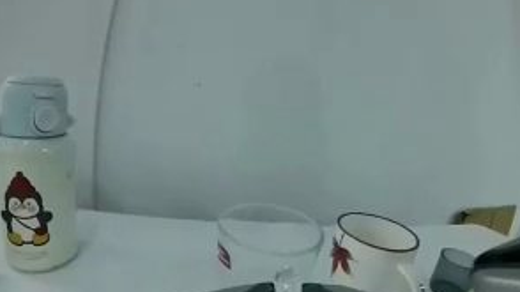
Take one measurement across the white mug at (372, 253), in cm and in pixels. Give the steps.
True size ≈ 6.7 cm
Edge pixels: (333, 243), (412, 264)
Apparent size = √((412 - 333)² + (264 - 243)²) = 82 px
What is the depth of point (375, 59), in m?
0.566
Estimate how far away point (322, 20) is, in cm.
50.1
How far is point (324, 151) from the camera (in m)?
0.568
